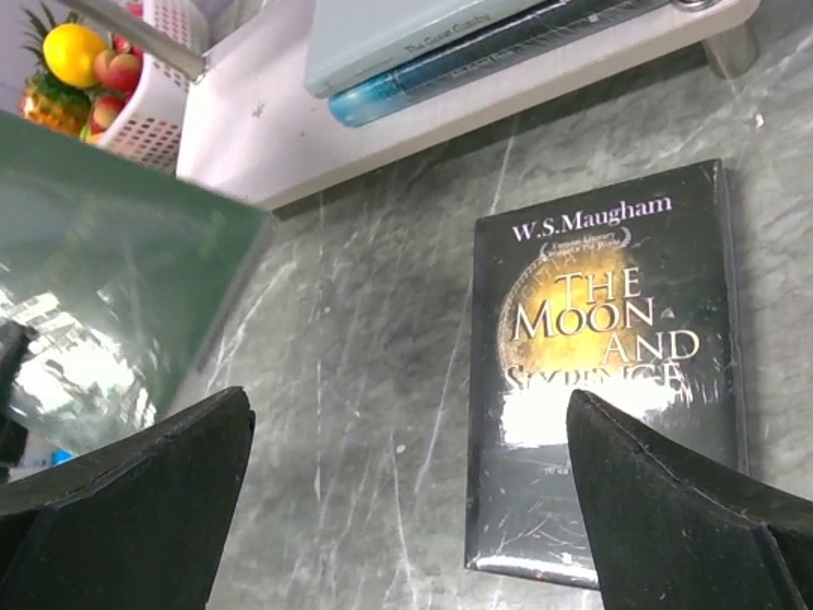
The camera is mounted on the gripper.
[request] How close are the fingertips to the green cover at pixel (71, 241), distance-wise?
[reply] 26.4 cm
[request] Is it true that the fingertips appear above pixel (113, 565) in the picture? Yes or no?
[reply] yes
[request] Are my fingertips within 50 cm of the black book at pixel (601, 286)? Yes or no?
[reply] yes
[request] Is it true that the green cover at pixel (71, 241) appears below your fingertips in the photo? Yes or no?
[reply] no
